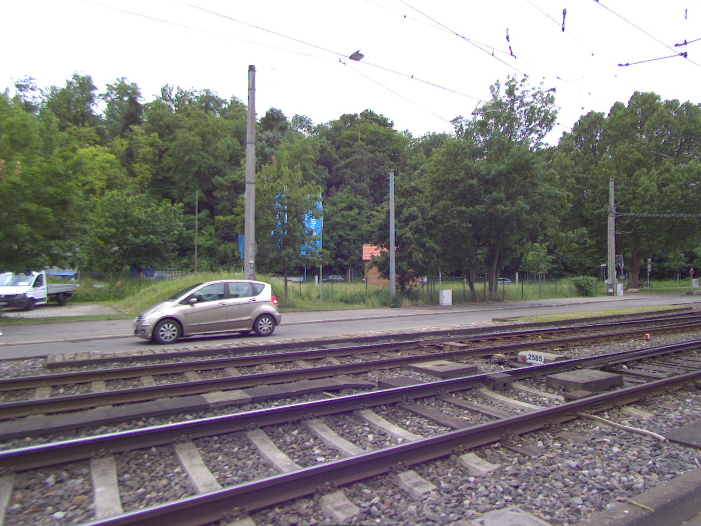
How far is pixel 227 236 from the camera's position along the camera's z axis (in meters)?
65.9

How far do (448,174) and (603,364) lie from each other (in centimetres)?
2052

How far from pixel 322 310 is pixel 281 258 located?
4.85 m

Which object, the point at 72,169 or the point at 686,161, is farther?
the point at 686,161

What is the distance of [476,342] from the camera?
8.75 meters

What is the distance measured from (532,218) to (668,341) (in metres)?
17.4

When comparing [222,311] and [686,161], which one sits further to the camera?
[686,161]

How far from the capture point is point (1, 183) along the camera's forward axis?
1377 centimetres

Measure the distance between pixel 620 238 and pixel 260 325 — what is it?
56038 millimetres

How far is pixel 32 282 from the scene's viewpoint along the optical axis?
2563cm

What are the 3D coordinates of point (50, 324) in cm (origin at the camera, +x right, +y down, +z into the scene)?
(-988, 194, 1403)

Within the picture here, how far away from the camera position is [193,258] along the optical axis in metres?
55.3

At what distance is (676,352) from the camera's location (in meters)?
8.64

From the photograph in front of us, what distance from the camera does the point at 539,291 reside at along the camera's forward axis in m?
34.5

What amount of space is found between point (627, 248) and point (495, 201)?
4041cm

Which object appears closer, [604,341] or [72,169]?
[604,341]

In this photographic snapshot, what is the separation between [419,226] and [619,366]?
19304 mm

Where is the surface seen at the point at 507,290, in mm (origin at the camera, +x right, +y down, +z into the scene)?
(11735, 2013, 32421)

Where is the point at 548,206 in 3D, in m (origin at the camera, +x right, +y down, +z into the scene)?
(11.94, -3.26, 26.25)

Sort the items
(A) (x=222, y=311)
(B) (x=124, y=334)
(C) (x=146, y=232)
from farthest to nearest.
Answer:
1. (C) (x=146, y=232)
2. (B) (x=124, y=334)
3. (A) (x=222, y=311)

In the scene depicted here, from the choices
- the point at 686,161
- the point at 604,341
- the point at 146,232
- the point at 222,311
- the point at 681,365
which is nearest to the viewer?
the point at 681,365

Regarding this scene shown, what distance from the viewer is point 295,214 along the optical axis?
2170 cm

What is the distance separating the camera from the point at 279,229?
2084cm
